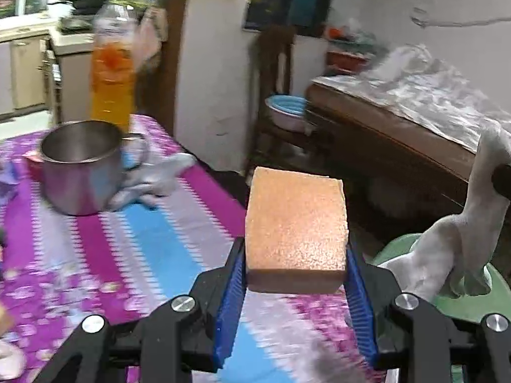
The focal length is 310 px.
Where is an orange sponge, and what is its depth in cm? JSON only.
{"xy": [297, 228], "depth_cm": 11.0}
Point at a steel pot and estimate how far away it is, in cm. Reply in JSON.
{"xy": [83, 168], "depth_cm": 31.4}
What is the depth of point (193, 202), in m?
0.43
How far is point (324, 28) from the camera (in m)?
2.05
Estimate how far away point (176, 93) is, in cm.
138.3
